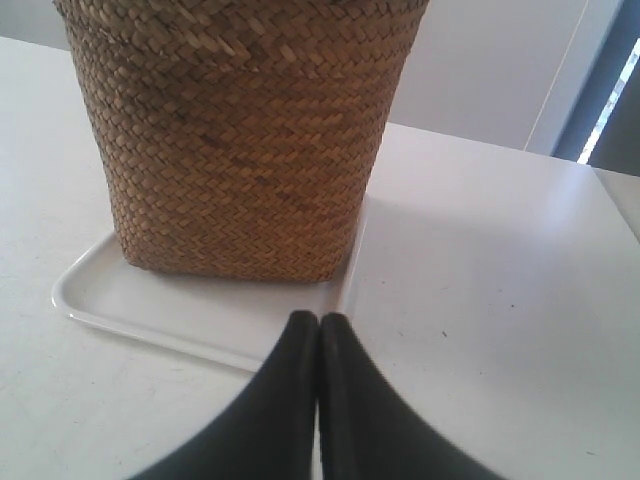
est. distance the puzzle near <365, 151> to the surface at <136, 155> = Puzzle not visible
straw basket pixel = <241, 140>
